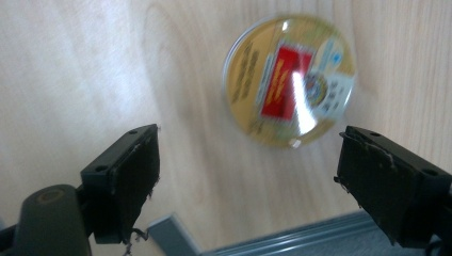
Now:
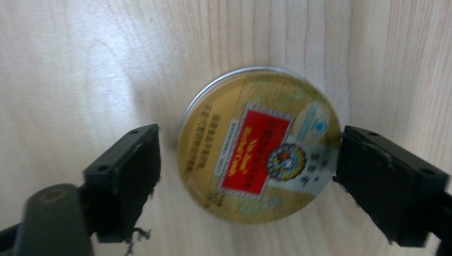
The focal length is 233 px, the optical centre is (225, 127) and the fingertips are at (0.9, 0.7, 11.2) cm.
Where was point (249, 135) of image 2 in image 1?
[282, 67]
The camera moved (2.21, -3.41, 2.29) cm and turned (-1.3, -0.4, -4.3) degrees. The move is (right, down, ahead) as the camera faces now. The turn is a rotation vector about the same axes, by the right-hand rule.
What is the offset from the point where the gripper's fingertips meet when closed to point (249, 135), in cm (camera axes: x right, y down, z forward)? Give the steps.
Same point in image 1: (282, 67)
Lens distortion: small
Without the rotation = (282, 67) rotated by (1.3, 0.4, 4.3) degrees = (289, 66)
Parallax in y = 66 - 135 = -69 px
Pixels from centre = 66 - 127 = -61 px
Depth = (focal length * move down - pixels from centre * move ahead) / parallax = (233 * (-3.41) - (-61) * 2.29) / (-69) = (-794.53 - (-139.69)) / (-69) = -654.84 / (-69) = 9.5 cm
Right of the camera = (x - centre x) * depth / focal length = (249 - 225) * 9.5 / 233 = 1.0 cm
Down from the camera = (y - centre y) * depth / focal length = (135 - 127) * 9.5 / 233 = 0.3 cm
Offset = (right, down, depth) - fingertips = (1.0, 0.3, 9.5) - (0.9, 0.7, 11.2) = (0.1, -0.4, -1.7) cm
If I closed now, would that point be between the fingertips? yes
